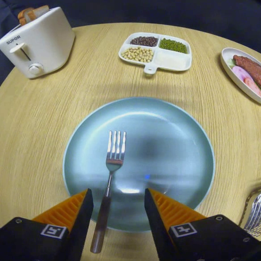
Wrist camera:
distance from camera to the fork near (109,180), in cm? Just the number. 18.6
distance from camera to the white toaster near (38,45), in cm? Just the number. 20.5
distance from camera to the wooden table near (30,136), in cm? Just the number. 23.9
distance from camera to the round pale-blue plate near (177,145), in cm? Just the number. 20.8
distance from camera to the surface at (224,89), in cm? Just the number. 25.2
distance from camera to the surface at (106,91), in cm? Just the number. 26.7
